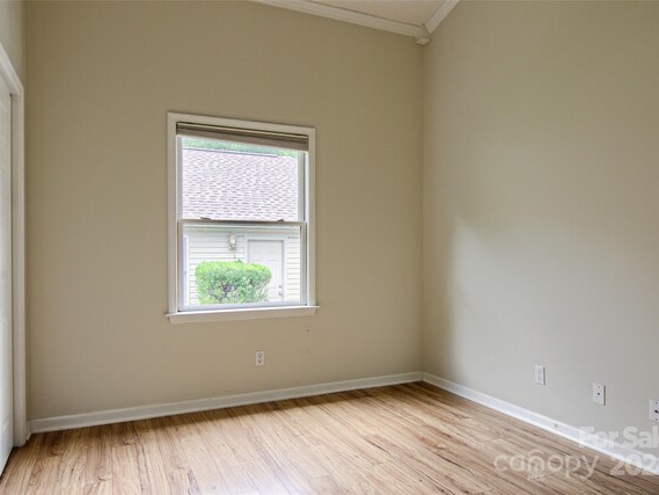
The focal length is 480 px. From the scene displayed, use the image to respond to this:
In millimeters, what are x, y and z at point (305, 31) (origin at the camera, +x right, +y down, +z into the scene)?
(-192, -1700, 3810)

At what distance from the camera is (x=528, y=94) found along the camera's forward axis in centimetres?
327

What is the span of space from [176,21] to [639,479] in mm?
3919

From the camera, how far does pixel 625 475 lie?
2.48m

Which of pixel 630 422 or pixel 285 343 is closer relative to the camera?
pixel 630 422

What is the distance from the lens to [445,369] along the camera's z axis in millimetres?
4027

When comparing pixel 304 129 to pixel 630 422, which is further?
pixel 304 129

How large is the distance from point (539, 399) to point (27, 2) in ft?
13.4

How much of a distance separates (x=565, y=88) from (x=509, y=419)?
219 centimetres

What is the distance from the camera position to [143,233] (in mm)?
3279

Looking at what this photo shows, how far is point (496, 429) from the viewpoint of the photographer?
310cm

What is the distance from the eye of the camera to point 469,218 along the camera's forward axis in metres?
3.76

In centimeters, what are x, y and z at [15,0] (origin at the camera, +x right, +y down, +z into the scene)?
(-174, -137, 267)

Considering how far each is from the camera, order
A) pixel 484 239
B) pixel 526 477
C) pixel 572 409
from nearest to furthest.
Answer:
pixel 526 477
pixel 572 409
pixel 484 239

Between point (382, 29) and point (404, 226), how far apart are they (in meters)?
1.68

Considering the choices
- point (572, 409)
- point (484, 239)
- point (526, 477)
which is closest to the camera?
point (526, 477)

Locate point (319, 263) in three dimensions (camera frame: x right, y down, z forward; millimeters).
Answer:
(-84, 130, 3879)

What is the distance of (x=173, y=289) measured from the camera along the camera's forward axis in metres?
3.36

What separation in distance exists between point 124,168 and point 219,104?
2.68ft

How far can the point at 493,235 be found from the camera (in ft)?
11.6

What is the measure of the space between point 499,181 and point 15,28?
3.17m

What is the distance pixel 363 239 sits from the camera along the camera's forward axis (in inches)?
159
